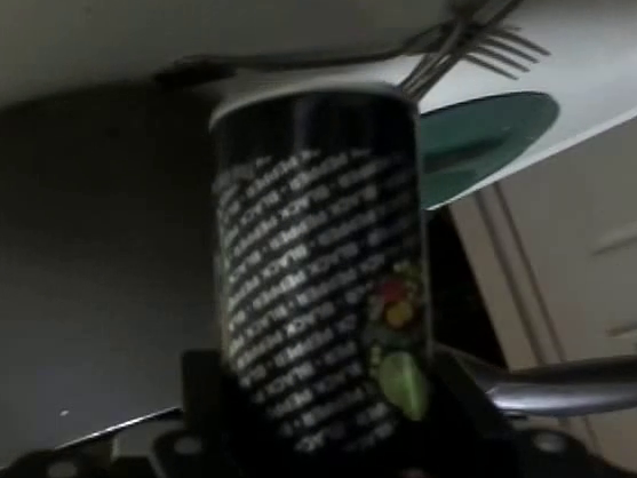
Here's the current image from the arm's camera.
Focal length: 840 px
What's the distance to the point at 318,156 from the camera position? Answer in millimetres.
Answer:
In camera coordinates, the point at 318,156 has a depth of 145 millimetres.
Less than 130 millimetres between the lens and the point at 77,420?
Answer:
Nope
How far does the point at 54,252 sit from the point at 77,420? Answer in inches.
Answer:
Measured point to point, the point at 77,420 and the point at 54,252 are 2.2 inches apart.
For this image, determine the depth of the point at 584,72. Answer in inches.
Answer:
In this image, the depth of the point at 584,72 is roughly 20.7 inches.
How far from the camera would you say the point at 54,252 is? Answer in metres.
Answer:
The distance between the lens and the point at 54,252 is 0.268 metres.
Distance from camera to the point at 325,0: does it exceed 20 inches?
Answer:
Nope
